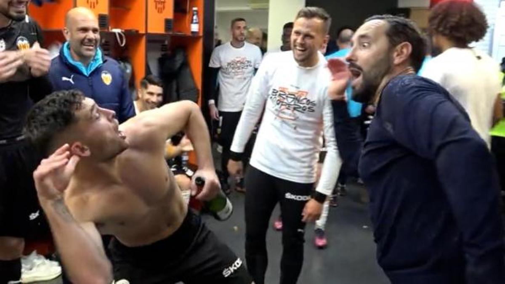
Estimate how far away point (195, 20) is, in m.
5.348
